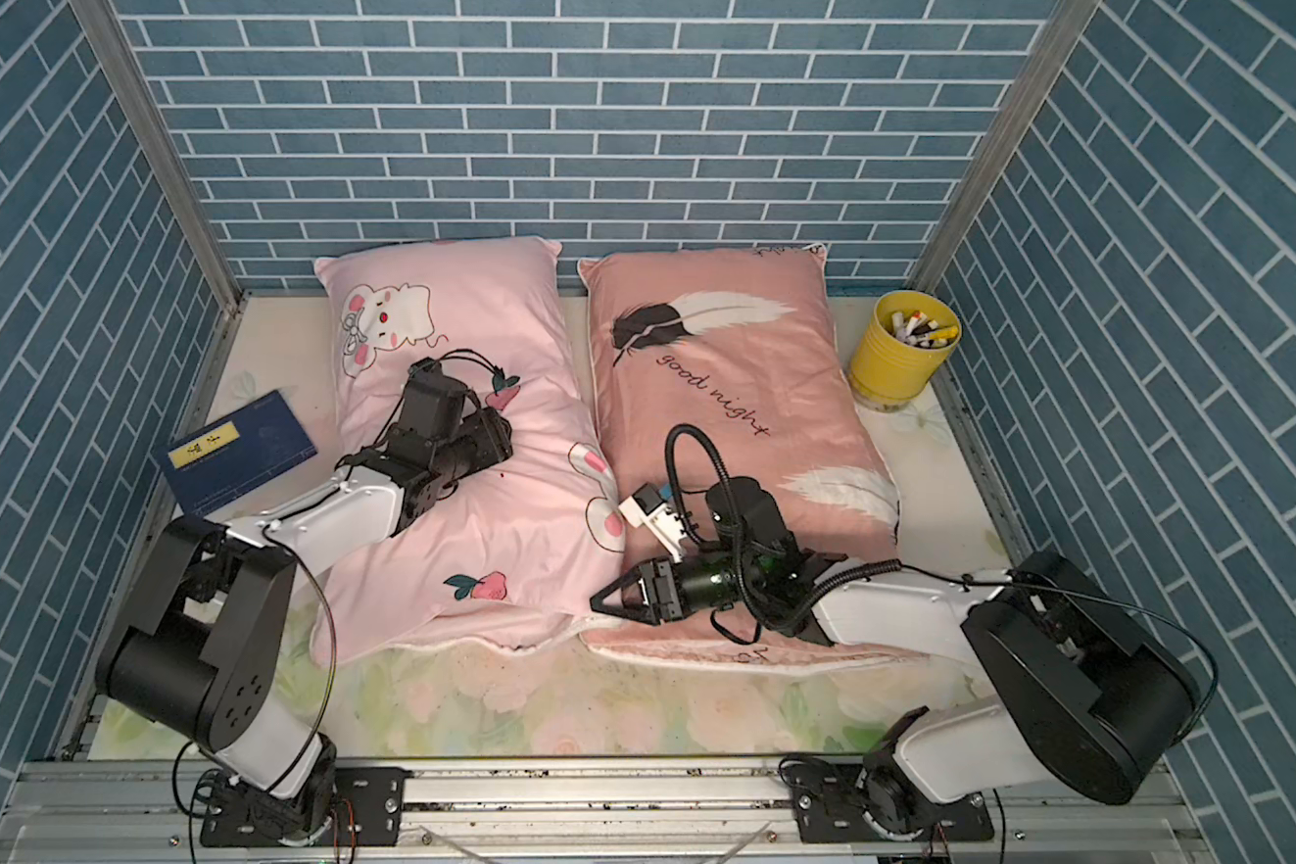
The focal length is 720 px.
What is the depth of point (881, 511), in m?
0.902
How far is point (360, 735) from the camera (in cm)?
80.0
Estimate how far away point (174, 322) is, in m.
1.107
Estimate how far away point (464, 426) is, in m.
0.842
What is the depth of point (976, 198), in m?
1.094
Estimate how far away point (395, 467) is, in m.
0.684
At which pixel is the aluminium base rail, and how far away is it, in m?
(786, 840), 0.745 m
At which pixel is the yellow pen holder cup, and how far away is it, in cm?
(904, 341), 99.4 cm
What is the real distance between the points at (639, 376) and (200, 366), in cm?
72.1
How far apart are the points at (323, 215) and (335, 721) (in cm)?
73.1
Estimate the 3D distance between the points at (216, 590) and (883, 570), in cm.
52.0
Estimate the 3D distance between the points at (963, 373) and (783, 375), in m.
0.349
